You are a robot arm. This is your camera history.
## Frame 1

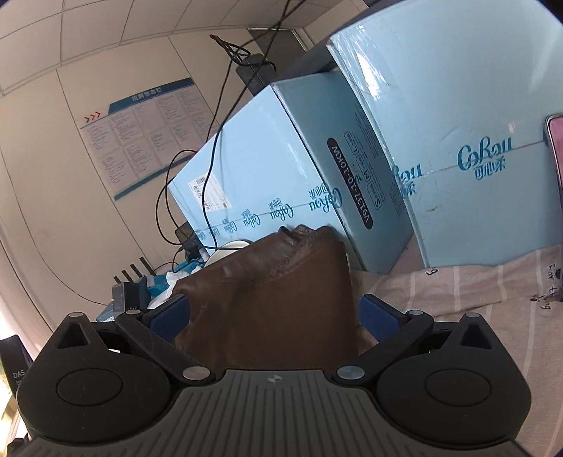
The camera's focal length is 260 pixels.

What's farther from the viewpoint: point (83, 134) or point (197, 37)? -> Point (197, 37).
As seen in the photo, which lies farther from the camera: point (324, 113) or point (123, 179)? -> Point (123, 179).
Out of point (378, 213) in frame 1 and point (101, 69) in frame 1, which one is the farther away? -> Point (101, 69) in frame 1.
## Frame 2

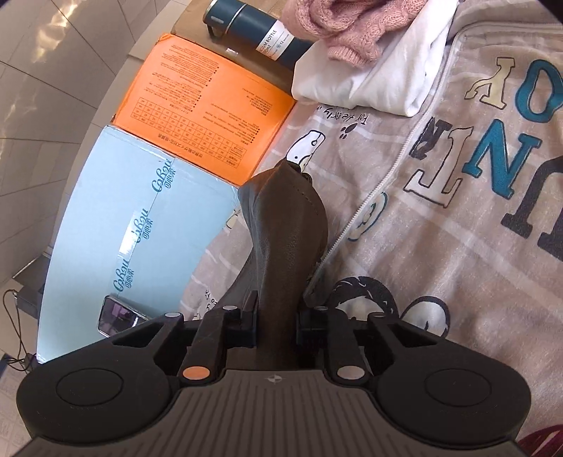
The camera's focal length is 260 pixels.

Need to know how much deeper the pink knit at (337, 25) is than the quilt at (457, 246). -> Roughly 0.06 m.
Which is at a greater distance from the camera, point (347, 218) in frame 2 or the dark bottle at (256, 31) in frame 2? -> The dark bottle at (256, 31) in frame 2.
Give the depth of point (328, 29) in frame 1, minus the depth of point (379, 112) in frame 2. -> 2.92 m.
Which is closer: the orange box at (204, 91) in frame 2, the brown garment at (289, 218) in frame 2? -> The brown garment.
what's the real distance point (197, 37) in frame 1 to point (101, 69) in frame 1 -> Roughly 1.15 m.
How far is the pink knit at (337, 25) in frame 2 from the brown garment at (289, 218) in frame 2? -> Roughly 0.16 m.
